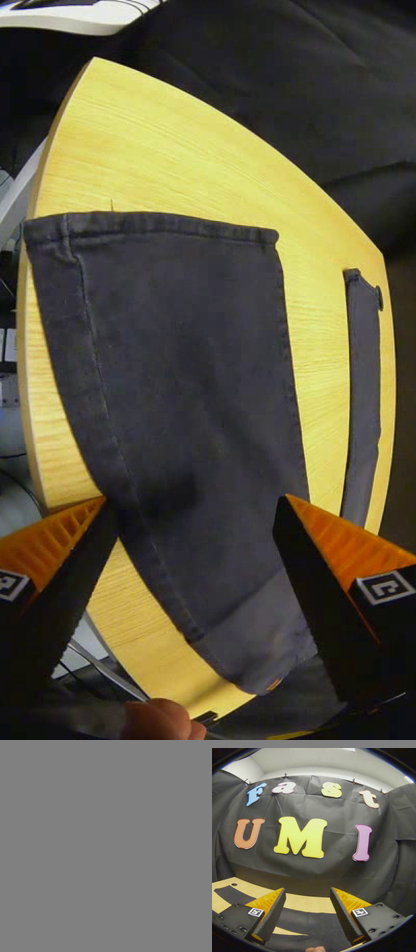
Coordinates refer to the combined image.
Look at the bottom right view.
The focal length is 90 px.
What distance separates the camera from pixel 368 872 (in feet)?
2.06

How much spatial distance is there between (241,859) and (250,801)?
63.3 cm

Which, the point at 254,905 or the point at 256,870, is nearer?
the point at 254,905

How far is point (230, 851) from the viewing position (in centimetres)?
57.0

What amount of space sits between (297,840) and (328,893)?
51.7cm

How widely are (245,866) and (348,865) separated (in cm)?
80.1

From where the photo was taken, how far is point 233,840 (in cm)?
57.9

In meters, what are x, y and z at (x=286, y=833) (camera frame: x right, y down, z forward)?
(-0.196, -0.131, 0.616)

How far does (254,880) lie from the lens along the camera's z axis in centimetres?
60.7

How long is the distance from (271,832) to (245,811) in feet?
1.37

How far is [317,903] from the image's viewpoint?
1.748 ft

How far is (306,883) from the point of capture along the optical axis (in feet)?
2.00

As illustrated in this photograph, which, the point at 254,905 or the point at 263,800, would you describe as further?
the point at 263,800

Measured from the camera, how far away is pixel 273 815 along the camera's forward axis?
628 mm

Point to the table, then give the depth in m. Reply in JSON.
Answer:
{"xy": [307, 903], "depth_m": 0.513}

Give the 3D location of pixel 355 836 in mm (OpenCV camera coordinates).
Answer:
(308, -116, 615)

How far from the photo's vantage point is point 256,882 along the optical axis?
0.61 m
